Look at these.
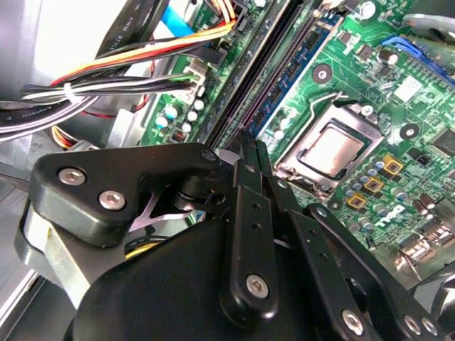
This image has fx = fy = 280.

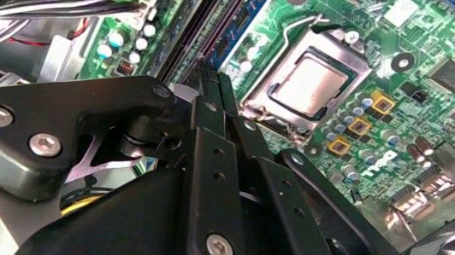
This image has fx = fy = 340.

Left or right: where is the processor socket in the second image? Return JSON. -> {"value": "right"}
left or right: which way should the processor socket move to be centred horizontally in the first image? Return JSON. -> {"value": "left"}
